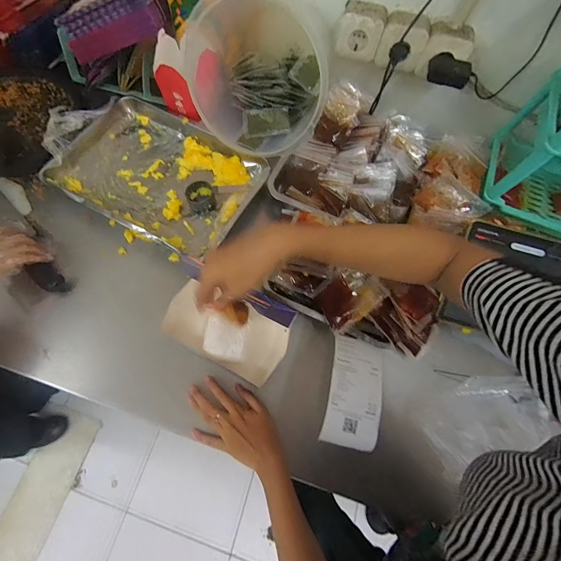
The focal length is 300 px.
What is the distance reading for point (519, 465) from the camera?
24.9 centimetres

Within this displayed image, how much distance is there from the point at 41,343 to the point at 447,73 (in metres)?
0.869

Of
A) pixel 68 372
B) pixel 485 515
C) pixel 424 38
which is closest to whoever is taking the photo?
pixel 485 515

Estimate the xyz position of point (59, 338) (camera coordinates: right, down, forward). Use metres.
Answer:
(-0.379, 0.097, 0.498)

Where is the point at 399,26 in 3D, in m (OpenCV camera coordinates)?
(0.223, -0.485, 0.562)

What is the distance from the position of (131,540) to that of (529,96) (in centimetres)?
178.0

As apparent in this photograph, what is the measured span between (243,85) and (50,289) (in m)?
0.562

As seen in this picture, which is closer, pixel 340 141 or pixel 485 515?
pixel 485 515

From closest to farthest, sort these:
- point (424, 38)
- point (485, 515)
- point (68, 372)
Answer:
point (485, 515), point (68, 372), point (424, 38)

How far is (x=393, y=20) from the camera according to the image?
558 mm

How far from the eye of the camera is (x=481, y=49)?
0.611 m

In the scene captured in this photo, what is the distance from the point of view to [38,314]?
50.5cm

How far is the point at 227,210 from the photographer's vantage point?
0.582 meters

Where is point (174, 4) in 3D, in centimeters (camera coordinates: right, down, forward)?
(-20.8, -53.3, 53.7)

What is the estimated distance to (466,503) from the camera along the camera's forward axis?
26.9 cm

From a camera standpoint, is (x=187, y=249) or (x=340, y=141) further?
(x=340, y=141)

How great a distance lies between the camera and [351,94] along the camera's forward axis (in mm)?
629

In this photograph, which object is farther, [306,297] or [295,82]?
[295,82]

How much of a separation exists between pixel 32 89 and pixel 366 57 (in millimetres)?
739

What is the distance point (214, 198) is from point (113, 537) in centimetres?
132.4

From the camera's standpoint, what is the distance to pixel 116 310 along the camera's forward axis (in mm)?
530

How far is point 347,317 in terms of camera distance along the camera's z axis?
48.9cm

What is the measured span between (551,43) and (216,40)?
0.617 m
